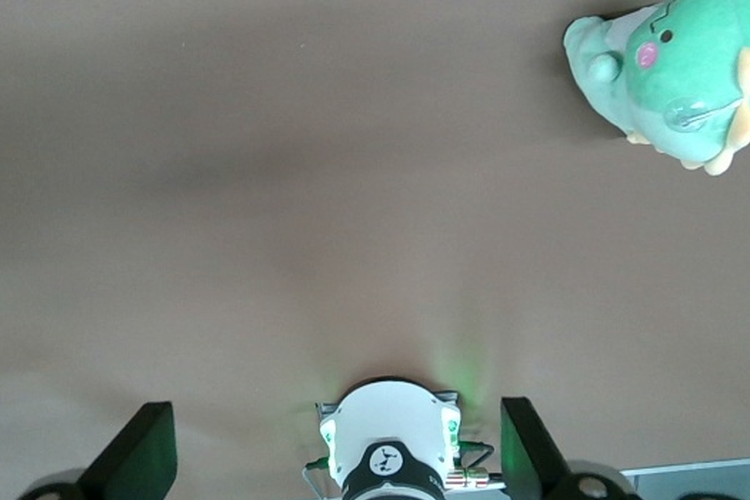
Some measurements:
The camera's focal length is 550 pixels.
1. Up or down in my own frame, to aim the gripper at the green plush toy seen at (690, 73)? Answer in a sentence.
In the gripper's own frame, pointing straight at the green plush toy seen at (690, 73) requires the gripper to move up.
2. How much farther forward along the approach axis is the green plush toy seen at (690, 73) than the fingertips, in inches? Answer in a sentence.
The fingertips would come level with the green plush toy seen at (690, 73) after a forward move of 8 inches.
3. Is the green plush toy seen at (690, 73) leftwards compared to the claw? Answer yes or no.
no
